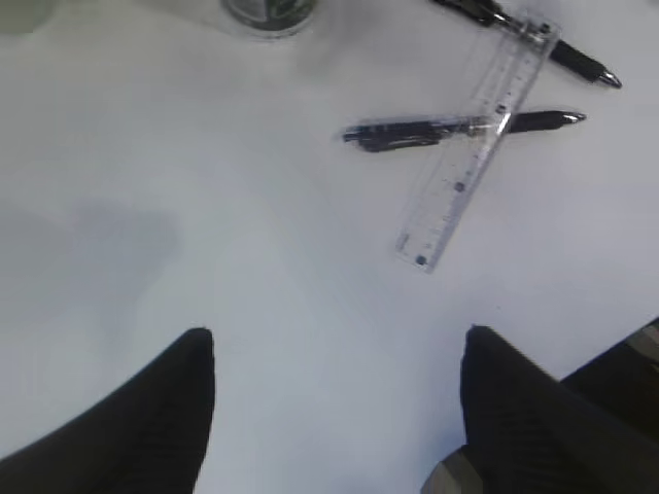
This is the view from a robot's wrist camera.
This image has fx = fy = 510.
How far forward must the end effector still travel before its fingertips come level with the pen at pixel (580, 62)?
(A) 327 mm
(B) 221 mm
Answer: B
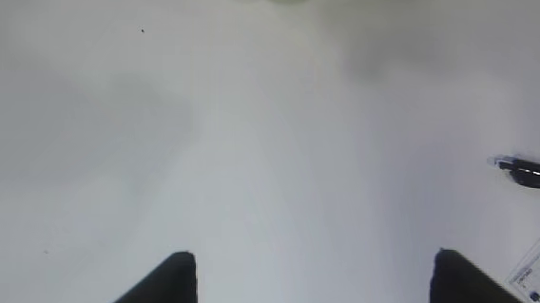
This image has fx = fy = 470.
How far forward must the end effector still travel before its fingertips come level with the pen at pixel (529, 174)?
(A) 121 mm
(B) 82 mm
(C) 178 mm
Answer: C
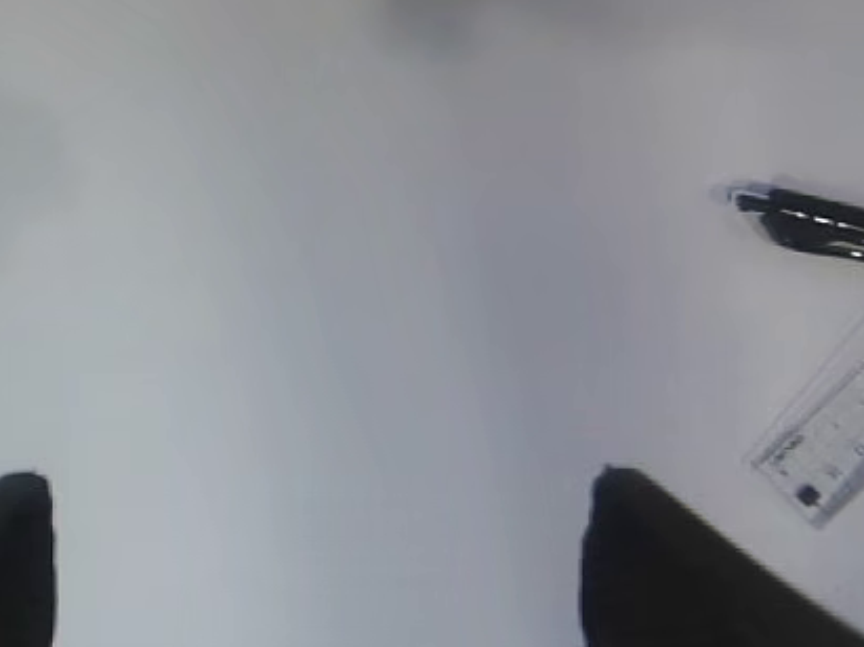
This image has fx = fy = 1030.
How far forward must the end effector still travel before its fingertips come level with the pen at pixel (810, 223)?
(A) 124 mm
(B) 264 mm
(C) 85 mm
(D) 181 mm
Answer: D
